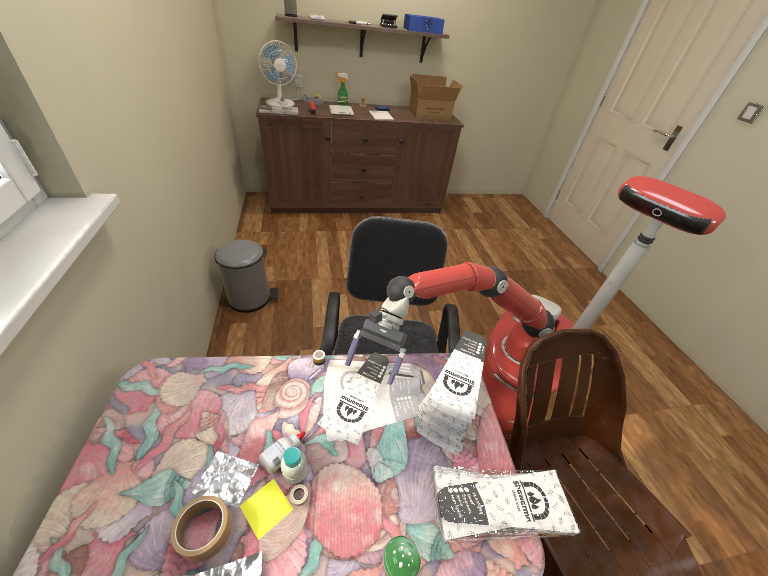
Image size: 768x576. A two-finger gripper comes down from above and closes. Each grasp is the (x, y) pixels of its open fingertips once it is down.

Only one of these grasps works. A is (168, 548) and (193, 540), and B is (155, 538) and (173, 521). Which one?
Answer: A

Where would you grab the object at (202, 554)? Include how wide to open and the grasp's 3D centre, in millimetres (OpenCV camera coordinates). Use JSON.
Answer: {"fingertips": [[174, 561], [192, 542]], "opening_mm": 33, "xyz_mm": [-359, 472, 607]}

